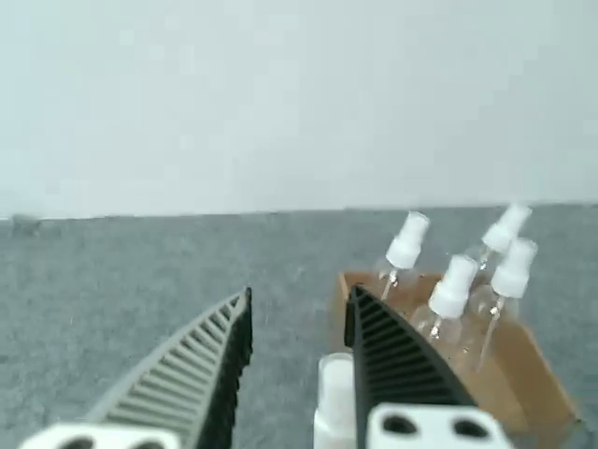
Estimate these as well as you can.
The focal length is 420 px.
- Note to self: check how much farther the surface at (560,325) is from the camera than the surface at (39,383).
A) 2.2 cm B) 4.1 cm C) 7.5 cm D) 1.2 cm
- C
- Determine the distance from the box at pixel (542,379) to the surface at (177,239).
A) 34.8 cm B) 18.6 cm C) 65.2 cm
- A
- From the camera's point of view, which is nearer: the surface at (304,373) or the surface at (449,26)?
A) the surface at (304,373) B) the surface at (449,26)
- A
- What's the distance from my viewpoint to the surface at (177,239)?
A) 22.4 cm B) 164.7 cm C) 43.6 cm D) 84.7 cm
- C
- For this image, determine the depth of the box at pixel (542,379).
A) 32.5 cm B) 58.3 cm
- A
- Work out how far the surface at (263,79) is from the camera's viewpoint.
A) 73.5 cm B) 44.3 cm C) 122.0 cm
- B
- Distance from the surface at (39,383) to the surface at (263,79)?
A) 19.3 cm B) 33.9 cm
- B
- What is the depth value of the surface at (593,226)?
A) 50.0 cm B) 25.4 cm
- A
